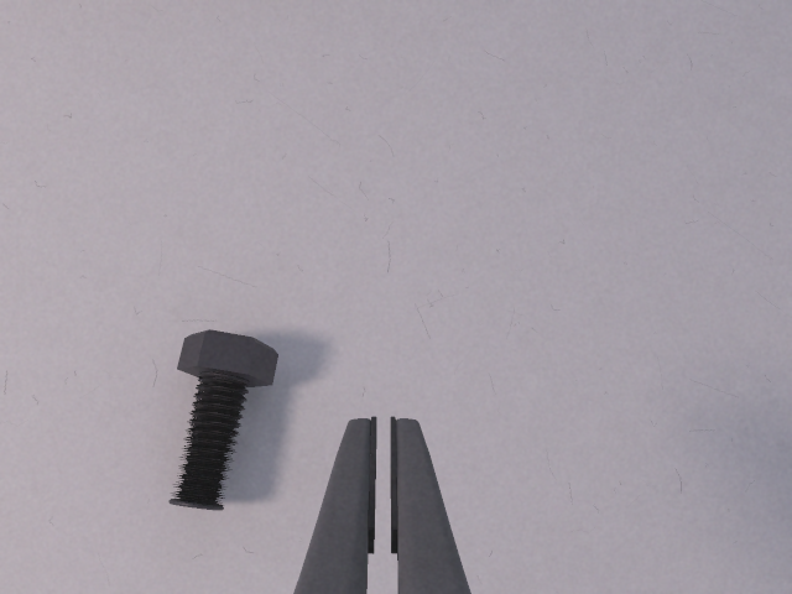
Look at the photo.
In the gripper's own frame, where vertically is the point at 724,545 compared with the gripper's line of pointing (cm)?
down by 15.0

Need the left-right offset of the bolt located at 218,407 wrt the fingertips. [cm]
left by 6.1

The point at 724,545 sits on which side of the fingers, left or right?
right

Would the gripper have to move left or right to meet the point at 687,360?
right

